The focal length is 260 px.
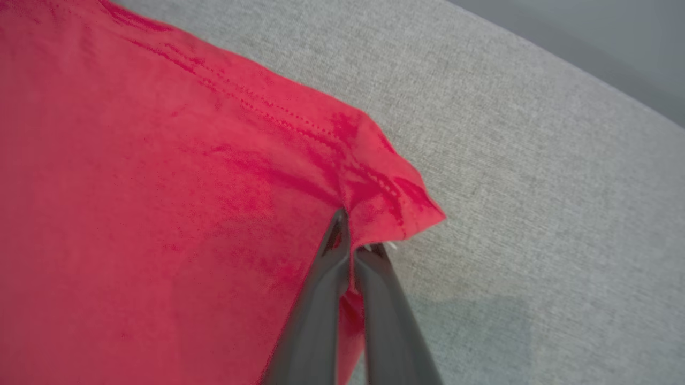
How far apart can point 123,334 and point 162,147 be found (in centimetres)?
7.6

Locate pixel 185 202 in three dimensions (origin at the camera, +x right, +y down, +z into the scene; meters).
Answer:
(-0.063, 0.005, 0.106)

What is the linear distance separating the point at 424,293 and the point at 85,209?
14.4 cm

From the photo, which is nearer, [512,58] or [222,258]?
[222,258]

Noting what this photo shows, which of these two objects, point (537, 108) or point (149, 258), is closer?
point (149, 258)

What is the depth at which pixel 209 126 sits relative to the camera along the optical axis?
10.9 centimetres

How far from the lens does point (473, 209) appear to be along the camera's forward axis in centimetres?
11.8

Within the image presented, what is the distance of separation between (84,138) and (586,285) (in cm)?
23.3

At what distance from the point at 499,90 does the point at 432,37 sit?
0.042 m

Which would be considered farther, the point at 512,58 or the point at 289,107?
the point at 512,58

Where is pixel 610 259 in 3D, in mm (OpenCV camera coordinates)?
(131, 34, 123)

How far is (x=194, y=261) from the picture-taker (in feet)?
0.343

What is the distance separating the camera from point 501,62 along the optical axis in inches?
5.10

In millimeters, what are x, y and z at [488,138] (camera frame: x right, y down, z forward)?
(69, -25, 122)

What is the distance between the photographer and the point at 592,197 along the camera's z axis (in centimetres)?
12.5

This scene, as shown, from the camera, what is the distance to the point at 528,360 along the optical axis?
4.60 inches

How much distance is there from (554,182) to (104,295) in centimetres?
20.2

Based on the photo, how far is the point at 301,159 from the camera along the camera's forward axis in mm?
110

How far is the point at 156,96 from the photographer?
109mm

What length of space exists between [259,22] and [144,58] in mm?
52

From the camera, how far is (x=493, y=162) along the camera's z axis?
4.74 inches
